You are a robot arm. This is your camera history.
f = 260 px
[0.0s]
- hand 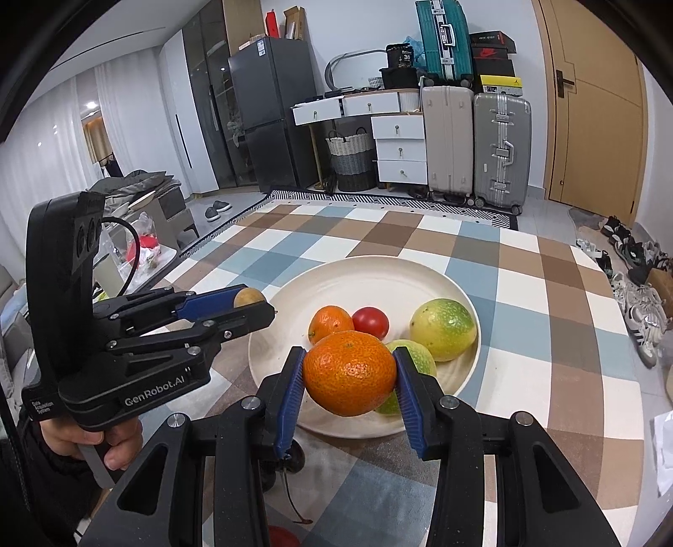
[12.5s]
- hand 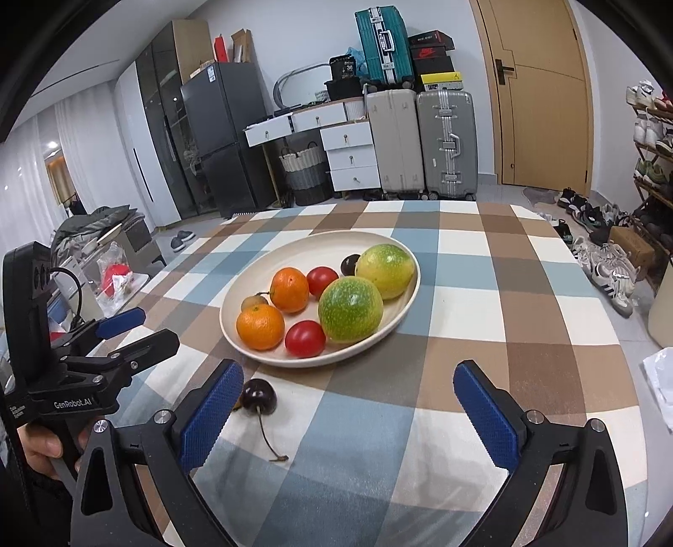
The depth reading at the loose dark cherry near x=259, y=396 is 172 mm.
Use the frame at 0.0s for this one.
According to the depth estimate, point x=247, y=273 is 380 mm from the camera.
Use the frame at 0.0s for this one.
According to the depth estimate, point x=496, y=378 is 193 mm from the camera.
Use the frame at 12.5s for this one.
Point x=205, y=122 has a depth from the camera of 1941 mm.
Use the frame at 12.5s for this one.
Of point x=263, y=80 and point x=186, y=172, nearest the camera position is point x=263, y=80.
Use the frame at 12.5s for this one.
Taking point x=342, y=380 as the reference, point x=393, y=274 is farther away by 31 mm.
